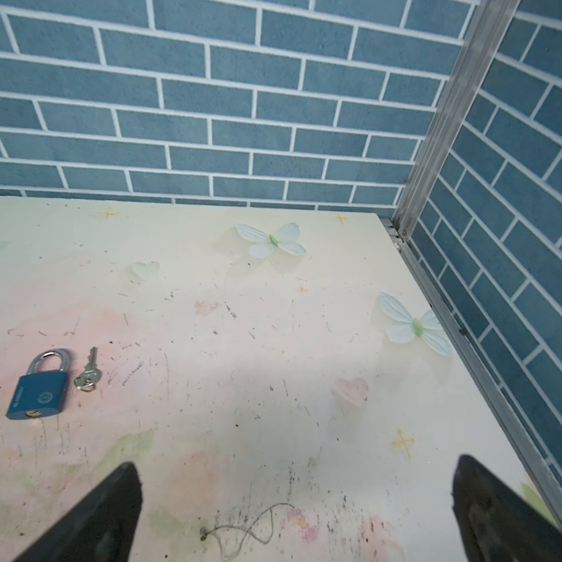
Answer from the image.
I'd like to know the width of the padlock at (38, 395). Report lengths in centimeters. Reply in plain English.
Maybe 4.2 centimeters.
Please tell me how long the padlock at (38, 395) is. Report lengths in centimeters. Reply in plain English.
close to 6.7 centimeters
What is the distance between the padlock at (38, 395) and the silver key at (85, 383), measured point to point in centimeters? Reply in plain English.
About 3.6 centimeters apart.
